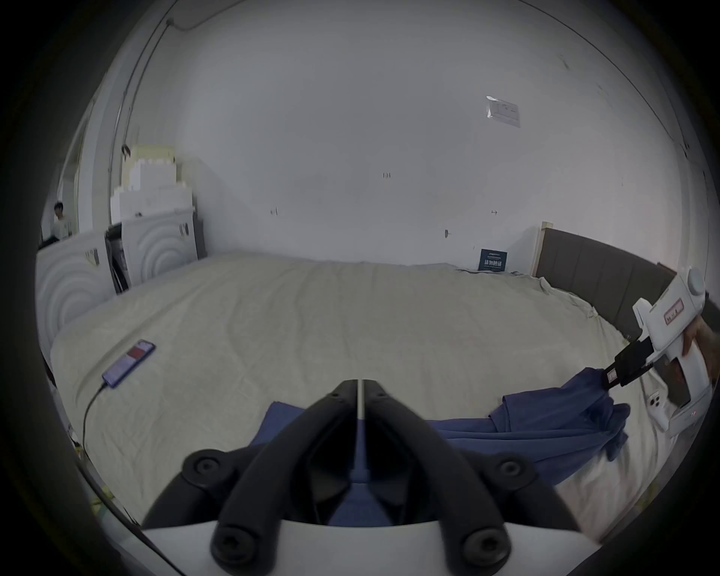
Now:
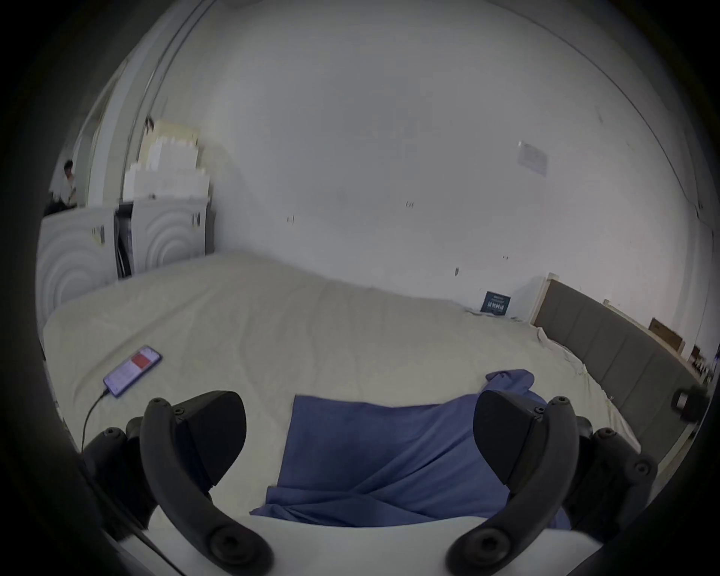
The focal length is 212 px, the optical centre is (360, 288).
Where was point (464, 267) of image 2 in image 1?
[452, 228]
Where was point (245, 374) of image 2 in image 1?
[230, 348]
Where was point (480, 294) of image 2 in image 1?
[475, 253]
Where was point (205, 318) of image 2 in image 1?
[196, 308]
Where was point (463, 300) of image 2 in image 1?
[458, 262]
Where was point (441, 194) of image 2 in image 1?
[416, 159]
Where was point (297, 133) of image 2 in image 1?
[267, 129]
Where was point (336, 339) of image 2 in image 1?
[324, 307]
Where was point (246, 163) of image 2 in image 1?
[224, 167]
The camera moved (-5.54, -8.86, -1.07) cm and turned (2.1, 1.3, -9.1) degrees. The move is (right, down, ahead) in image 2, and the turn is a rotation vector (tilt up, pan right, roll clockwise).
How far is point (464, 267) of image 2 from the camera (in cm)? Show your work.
In image 1: (452, 228)
Lens distortion: too large to triangulate
Estimated depth ≈ 107.6 cm
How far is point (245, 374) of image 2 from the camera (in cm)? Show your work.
In image 1: (230, 348)
Lens distortion: too large to triangulate
Estimated depth ≈ 38.5 cm
